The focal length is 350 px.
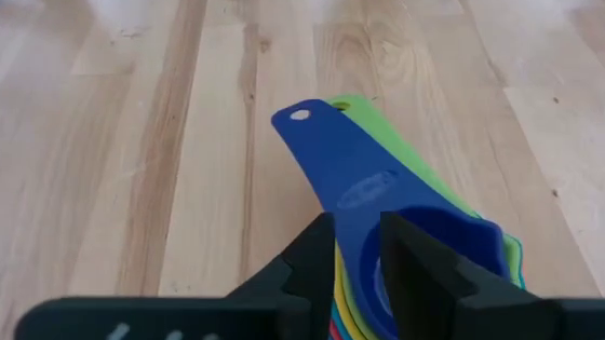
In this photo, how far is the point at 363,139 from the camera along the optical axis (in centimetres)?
15.3

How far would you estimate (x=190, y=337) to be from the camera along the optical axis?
0.04 m

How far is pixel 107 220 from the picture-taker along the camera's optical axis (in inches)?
8.02

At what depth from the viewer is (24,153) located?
9.06 inches

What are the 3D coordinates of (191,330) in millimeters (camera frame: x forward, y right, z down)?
(37, -11, 17)

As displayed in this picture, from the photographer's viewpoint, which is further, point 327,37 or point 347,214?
point 327,37

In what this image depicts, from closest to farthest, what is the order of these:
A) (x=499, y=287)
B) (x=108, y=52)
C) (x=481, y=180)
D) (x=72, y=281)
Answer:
(x=499, y=287) < (x=72, y=281) < (x=481, y=180) < (x=108, y=52)

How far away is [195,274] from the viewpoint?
7.30 inches

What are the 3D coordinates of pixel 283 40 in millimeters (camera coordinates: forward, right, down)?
(280, -15, -104)

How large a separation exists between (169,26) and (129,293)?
0.21 metres

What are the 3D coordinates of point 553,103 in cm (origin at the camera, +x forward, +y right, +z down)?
(24.0, 18.1, -4.8)

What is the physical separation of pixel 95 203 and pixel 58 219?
20mm

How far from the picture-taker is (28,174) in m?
0.22

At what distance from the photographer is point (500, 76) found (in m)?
0.26

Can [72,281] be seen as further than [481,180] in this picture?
No

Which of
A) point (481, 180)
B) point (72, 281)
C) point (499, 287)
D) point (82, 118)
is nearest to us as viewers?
point (499, 287)

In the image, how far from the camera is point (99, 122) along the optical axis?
0.24m

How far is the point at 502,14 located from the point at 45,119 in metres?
0.37

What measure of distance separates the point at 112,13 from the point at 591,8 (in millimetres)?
421

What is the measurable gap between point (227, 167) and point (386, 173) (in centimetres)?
11.3

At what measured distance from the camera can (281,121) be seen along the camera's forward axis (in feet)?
0.57

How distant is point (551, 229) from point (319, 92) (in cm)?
16.9

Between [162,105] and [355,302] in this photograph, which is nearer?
[355,302]
